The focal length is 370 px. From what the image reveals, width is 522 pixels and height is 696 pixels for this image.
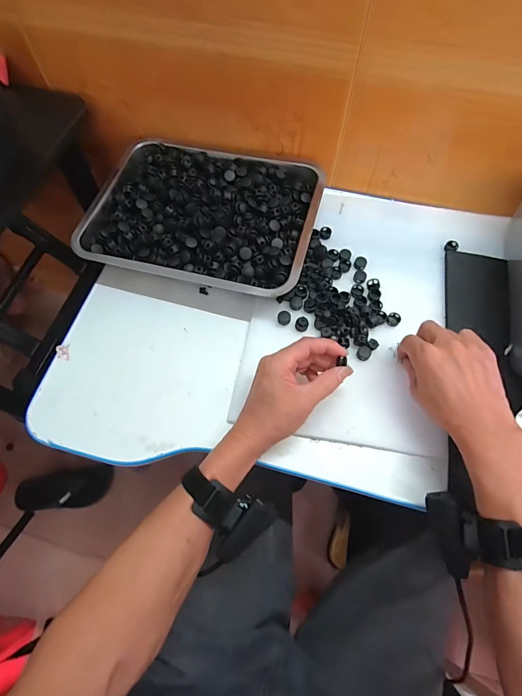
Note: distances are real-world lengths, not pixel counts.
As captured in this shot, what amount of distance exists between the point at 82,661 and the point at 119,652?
0.094ft

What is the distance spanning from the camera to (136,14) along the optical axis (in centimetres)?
46.8

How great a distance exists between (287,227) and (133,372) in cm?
28.5

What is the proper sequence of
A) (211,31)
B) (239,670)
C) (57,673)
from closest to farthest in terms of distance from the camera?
(57,673), (239,670), (211,31)

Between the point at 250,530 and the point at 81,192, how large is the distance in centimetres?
57.7

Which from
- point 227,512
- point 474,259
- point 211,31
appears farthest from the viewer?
point 474,259

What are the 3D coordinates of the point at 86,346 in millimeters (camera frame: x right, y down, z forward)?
(-230, -2, 486)

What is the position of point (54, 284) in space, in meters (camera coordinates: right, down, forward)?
(-0.681, -0.211, 1.221)

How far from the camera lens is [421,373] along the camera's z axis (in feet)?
1.22

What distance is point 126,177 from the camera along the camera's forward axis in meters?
0.56

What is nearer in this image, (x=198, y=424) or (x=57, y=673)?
(x=57, y=673)

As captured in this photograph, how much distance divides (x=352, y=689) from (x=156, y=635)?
0.26 metres

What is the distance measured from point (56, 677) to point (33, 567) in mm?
891

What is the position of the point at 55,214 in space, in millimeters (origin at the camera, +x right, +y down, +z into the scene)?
(-435, -283, 785)

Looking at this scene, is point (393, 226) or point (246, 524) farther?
point (393, 226)

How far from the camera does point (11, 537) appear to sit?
99.8 cm

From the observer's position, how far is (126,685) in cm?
29.8

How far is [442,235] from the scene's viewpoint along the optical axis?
540mm

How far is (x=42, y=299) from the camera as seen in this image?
3.941 ft

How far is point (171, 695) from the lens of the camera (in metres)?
0.40

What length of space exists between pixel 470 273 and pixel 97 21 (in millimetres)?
597

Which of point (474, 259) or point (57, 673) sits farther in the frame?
point (474, 259)

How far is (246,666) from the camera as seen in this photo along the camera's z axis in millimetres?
426
